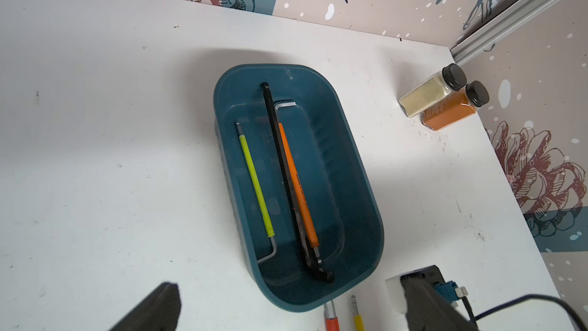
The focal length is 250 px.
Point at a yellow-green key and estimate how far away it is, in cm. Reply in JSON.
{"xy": [255, 182], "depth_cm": 30.6}
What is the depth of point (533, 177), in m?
0.60
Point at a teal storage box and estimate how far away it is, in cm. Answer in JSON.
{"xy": [354, 194], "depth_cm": 31.7}
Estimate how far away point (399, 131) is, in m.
0.47
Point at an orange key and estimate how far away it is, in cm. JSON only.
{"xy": [298, 187], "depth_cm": 31.9}
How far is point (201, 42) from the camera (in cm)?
34.6
